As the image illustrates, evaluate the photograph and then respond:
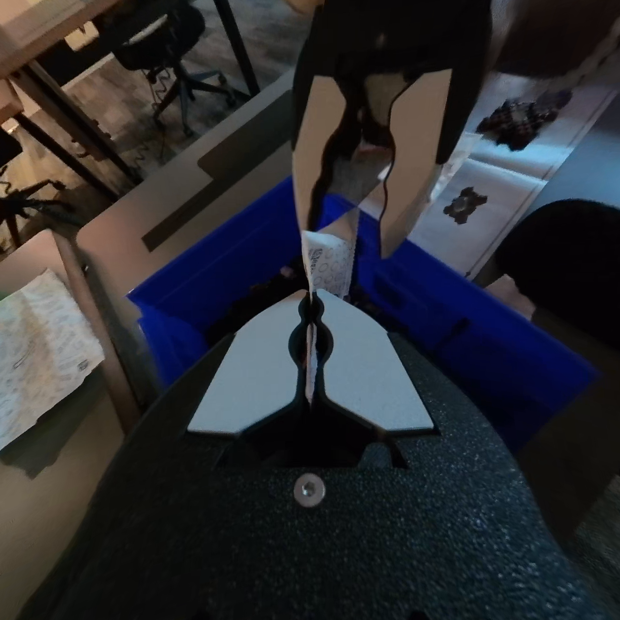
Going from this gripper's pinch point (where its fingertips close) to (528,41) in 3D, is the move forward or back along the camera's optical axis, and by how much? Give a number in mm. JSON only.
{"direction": "forward", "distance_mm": 42}

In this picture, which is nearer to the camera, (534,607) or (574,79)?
(534,607)

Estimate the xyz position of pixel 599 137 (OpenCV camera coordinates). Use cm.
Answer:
(35.1, -21.0, 31.5)

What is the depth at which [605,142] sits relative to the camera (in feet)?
1.018

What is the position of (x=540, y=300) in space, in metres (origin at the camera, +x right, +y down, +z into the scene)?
(0.221, -0.009, 0.249)

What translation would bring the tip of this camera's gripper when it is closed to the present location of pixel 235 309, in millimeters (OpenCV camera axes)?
(-92, 9, 178)

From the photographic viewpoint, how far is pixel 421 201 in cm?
14.2

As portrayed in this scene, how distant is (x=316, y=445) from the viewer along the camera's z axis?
24.3cm

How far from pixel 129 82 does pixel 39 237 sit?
3.348m

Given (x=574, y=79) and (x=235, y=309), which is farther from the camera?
(x=574, y=79)

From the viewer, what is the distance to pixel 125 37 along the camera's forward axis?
116.2cm

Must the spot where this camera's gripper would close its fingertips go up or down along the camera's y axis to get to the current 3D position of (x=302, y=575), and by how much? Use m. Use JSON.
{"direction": "down", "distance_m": 0.050}

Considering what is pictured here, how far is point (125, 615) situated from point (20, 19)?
2375 millimetres

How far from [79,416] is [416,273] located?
1.245 feet

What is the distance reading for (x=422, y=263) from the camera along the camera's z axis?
0.203 m

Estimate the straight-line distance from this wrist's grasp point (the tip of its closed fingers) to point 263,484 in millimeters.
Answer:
103

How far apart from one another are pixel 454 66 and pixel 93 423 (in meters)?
0.411

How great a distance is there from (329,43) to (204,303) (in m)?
0.249

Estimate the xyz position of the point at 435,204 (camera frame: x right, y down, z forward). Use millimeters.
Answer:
(161, -135, 333)

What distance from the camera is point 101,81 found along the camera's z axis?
2.845m

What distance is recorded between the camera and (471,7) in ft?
0.376

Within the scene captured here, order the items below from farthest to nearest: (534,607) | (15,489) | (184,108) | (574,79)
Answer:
(184,108) > (574,79) > (15,489) > (534,607)

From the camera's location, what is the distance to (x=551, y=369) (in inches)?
6.44

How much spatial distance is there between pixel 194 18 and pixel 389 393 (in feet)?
7.781

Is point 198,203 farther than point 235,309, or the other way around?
point 198,203

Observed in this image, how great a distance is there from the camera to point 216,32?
2619 mm

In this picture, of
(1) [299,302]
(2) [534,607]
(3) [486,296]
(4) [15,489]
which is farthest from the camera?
(4) [15,489]
